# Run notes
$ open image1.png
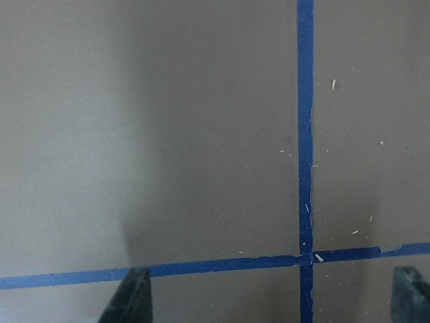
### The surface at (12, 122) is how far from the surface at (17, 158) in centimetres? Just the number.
2.4

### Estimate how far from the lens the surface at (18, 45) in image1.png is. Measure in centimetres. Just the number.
25.0

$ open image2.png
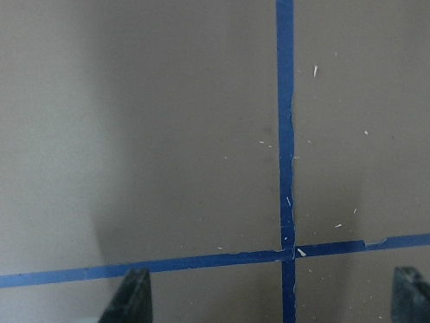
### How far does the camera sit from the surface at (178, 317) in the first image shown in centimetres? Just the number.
31.0

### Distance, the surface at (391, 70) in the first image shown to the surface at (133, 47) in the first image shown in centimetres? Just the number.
15.9

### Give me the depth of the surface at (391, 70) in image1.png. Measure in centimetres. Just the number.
24.7

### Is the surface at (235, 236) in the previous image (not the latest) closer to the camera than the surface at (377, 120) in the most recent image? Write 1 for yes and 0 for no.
0

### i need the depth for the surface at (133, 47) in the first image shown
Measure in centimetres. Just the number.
24.8

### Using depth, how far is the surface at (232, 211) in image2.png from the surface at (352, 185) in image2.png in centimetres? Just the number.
8.2

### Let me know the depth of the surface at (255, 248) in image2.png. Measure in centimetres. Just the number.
27.9

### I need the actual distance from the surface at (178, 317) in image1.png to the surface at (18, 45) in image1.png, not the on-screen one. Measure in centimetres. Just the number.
21.7

